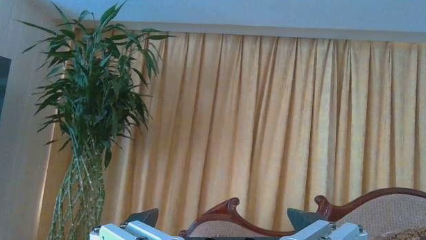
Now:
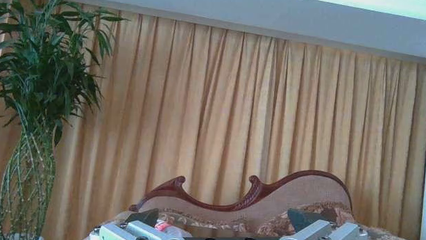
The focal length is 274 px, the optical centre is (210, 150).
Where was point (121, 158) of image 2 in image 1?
[172, 180]
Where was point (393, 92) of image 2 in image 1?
out of view
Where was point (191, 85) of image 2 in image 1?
[241, 99]
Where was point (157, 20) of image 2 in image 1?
[203, 36]
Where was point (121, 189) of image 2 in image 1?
[172, 213]
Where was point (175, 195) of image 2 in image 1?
[228, 219]
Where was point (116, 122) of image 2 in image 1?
[165, 142]
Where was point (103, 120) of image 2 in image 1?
[152, 141]
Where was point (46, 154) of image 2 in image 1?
[96, 177]
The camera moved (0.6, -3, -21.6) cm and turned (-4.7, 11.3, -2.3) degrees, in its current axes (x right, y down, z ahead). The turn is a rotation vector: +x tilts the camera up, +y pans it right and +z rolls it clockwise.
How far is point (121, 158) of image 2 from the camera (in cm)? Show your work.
Same point in image 1: (172, 180)
Lens distortion: small
With the camera's turn undone = (172, 180) rotated by (4.7, -11.3, 2.3) degrees = (114, 156)
Parallax in x = 114 − 121 = -7 px, too small to triangulate
Depth ≈ 255.9 cm
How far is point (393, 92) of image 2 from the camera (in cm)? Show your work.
Same point in image 1: out of view, so can't triangulate
Depth ≈ 284.6 cm
